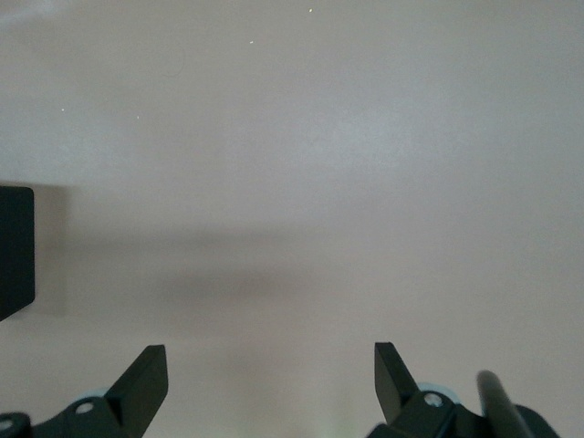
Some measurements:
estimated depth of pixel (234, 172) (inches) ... 24.9
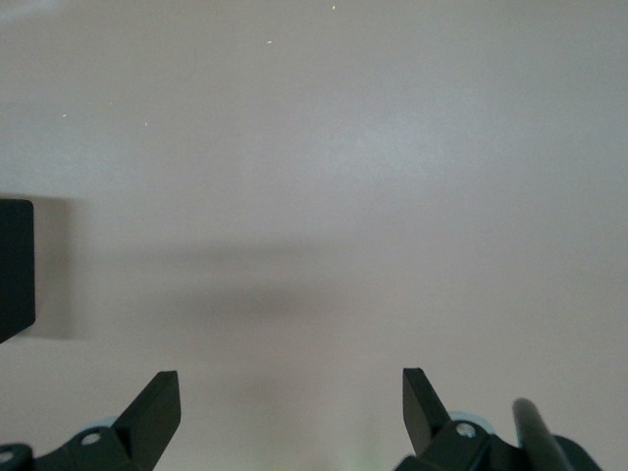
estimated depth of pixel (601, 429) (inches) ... 25.9
